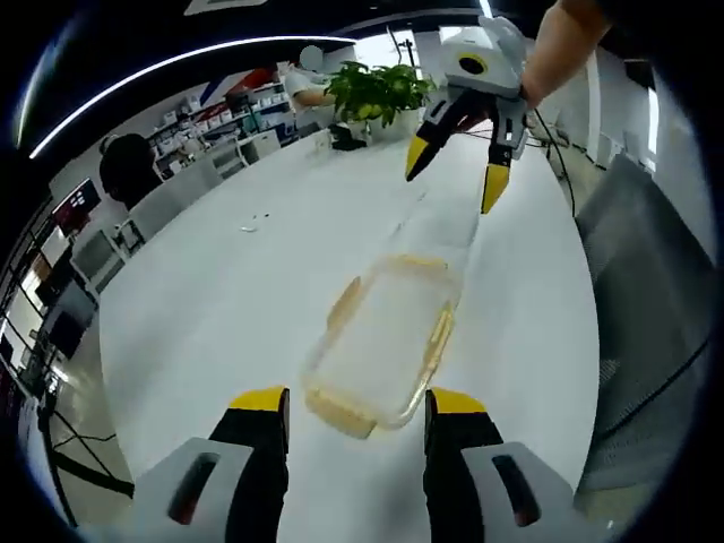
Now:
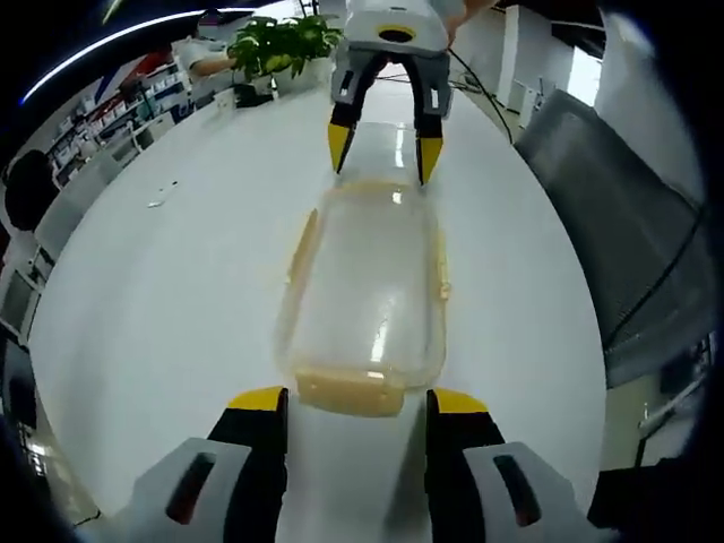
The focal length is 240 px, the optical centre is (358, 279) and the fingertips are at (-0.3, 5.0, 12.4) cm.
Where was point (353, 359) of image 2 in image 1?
[352, 391]
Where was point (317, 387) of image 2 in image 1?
[319, 402]
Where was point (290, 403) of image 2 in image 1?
[293, 406]
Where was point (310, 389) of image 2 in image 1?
[314, 403]
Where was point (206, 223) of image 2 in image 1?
[284, 259]
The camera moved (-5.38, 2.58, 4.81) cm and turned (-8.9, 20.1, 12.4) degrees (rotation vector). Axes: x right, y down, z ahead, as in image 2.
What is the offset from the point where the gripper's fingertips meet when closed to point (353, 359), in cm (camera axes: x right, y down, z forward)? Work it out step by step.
Same point in image 1: (352, 391)
Lens distortion: small
Corrected for the turn = (352, 391) rotated by (8.9, -20.1, -12.4) degrees = (288, 361)
Shift in x = 288 - 353 = -65 px
Pixels from centre = 288 - 358 = -70 px
Depth = (focal length * move right - pixels from centre * move ahead) / shift = (240 * (-5.38) - (-70) * 4.81) / (-65) = (-1291.2 - (-336.7)) / (-65) = -954.5 / (-65) = 14.7 cm
Right of the camera = (x - centre x) * depth / focal length = (353 - 358) * 14.7 / 240 = -0.3 cm
Down from the camera = (y - centre y) * depth / focal length = (359 - 279) * 14.7 / 240 = 4.9 cm
Offset = (right, down, depth) - fingertips = (-0.3, 4.9, 14.7) - (-0.3, 5.0, 12.4) = (0.0, -0.1, 2.3) cm
Between the fingers? no
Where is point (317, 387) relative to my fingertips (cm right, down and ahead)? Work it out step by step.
Same point in image 1: (319, 402)
Lens distortion: small
Corrected for the turn = (319, 402) rotated by (8.9, -20.1, -12.4) degrees = (256, 383)
Shift in x = 256 - 317 = -61 px
Pixels from centre = 256 - 358 = -102 px
Depth = (focal length * move right - pixels from centre * move ahead) / shift = (240 * (-5.38) - (-102) * 4.81) / (-61) = (-1291.2 - (-490.62)) / (-61) = -800.58 / (-61) = 13.1 cm
Right of the camera ≈ -2.4 cm
Down from the camera ≈ 6.4 cm
Offset = (right, down, depth) - fingertips = (-2.4, 6.4, 13.1) - (-0.3, 5.0, 12.4) = (-2.1, 1.4, 0.7) cm
Between the fingers? maybe
